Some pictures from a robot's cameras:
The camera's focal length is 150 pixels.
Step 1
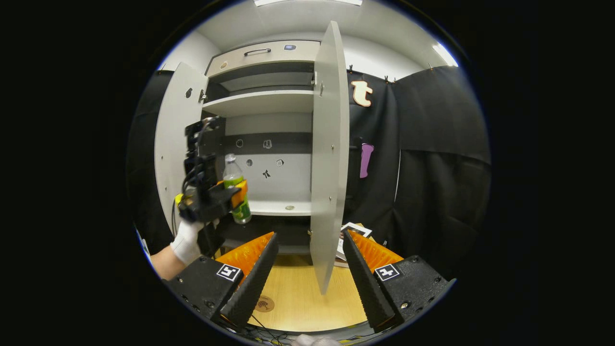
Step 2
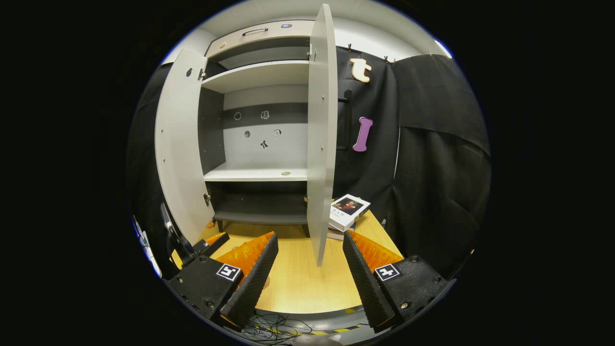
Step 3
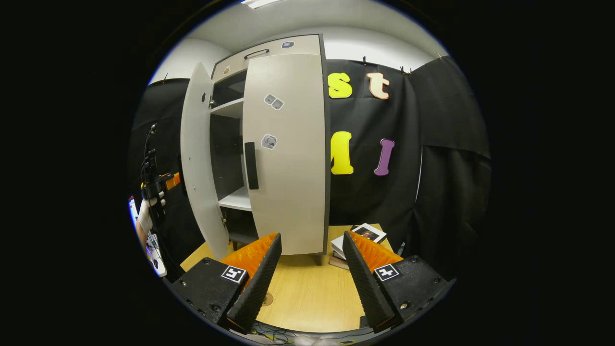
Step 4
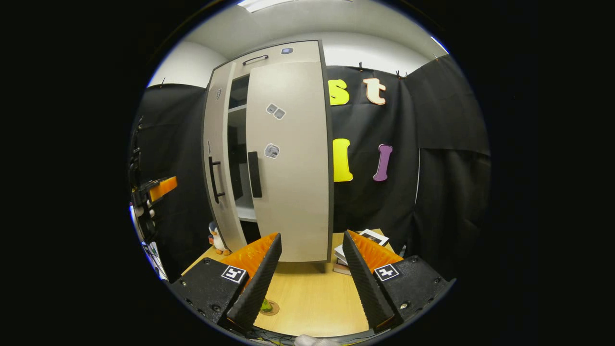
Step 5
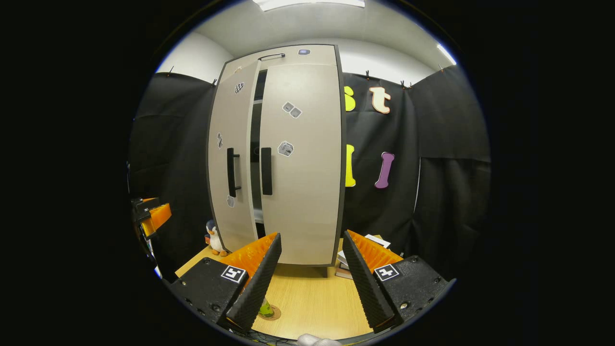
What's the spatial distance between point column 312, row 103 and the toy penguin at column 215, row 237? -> 80.1 cm.
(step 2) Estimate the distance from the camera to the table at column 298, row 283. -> 38.3 cm.
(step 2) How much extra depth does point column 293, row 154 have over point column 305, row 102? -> 12.4 cm.
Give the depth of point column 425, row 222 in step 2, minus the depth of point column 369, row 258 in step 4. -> 61.9 cm.
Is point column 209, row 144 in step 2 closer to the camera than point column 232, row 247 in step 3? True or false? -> True.
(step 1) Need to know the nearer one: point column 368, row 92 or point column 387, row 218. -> Point column 368, row 92.
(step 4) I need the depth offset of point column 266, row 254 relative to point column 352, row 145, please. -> -72.3 cm.
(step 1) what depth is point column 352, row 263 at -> 10.4 cm.
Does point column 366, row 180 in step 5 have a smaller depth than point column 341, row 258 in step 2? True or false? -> False.
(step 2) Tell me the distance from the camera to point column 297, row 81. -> 46.2 cm.
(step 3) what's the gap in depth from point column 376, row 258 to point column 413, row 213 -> 79.3 cm.
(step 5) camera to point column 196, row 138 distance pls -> 60.7 cm.
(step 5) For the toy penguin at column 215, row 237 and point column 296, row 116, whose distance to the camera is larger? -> The toy penguin at column 215, row 237.
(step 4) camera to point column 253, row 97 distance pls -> 33.1 cm.
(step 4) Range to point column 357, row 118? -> 76.6 cm.
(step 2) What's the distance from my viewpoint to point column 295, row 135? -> 63.7 cm.
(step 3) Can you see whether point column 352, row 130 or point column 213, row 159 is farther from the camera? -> Point column 352, row 130.
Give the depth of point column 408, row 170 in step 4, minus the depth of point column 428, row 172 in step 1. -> 13.7 cm.
